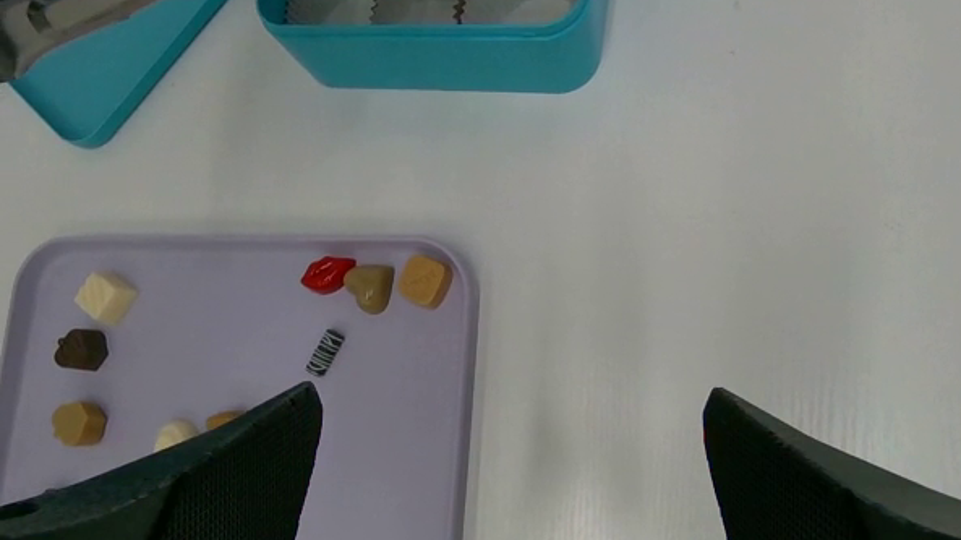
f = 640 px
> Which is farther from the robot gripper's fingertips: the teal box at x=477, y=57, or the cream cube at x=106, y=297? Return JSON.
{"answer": "cream cube"}
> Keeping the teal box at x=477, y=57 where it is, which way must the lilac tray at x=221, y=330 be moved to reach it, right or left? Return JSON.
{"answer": "right"}
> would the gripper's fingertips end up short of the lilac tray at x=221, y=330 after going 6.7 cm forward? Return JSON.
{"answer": true}
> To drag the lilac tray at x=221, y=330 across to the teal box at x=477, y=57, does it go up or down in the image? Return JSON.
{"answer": "up"}
